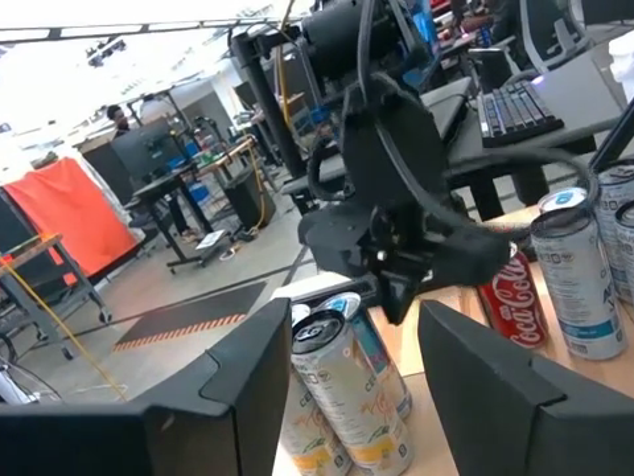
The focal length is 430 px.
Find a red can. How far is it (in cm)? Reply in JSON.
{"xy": [507, 295], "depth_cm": 45.8}
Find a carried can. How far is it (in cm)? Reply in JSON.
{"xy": [332, 365], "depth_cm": 33.1}
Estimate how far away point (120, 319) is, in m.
4.101
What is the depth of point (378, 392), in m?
0.357
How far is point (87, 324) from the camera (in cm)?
432.3
